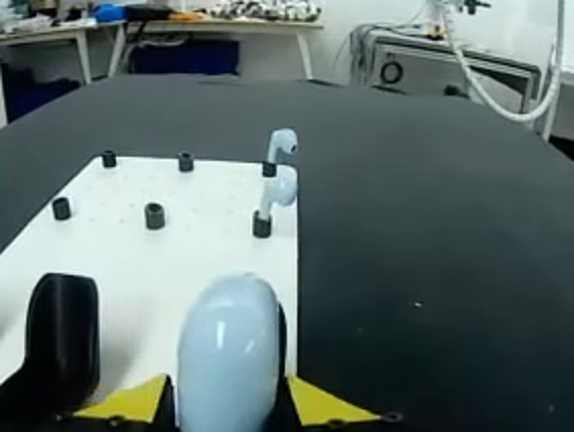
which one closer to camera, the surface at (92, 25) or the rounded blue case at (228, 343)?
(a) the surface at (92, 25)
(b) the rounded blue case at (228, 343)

b

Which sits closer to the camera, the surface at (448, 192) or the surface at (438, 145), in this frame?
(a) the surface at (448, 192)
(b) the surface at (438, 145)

a

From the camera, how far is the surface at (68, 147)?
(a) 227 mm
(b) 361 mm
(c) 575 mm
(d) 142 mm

b

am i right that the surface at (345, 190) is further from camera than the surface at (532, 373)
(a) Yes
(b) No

a

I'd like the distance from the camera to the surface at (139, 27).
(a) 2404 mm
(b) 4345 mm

a

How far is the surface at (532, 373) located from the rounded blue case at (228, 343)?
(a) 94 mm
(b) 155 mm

b

